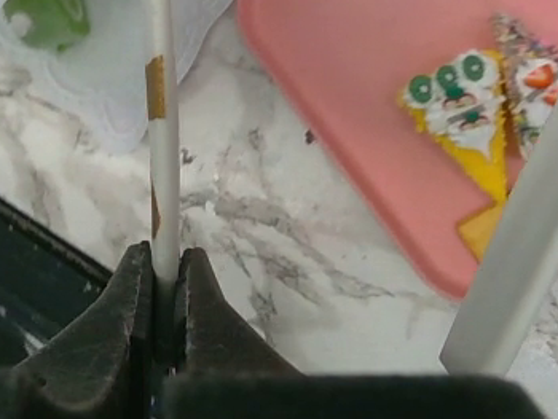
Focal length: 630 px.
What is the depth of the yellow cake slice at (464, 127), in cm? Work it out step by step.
Actual span ~ 3.6 cm
Opposite edges: (420, 130), (504, 125)
Apparent span = sqrt((504 - 420)**2 + (130 - 125)**2) = 84 px
Distance = focal length * actual span / apparent span = 630 * 3.6 / 84 = 27.0 cm
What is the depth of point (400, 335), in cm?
34.4
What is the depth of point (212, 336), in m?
0.090
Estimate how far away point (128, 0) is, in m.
0.388
